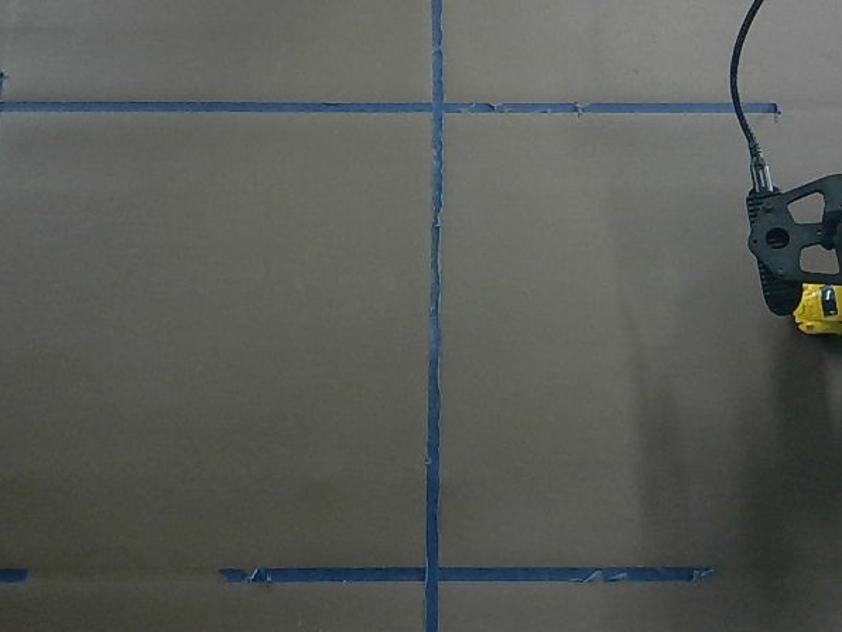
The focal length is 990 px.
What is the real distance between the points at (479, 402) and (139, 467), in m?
0.276
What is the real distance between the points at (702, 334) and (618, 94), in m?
0.231
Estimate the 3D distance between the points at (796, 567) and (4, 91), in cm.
78.6
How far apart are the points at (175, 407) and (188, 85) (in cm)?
29.4
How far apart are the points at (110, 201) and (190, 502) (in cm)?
27.0
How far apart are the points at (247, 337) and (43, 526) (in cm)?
21.1
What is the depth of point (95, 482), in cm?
77.7
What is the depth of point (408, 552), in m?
0.761
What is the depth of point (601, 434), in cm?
79.5
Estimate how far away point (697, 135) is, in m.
0.890
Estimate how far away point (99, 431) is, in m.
0.792
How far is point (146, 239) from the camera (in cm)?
85.2
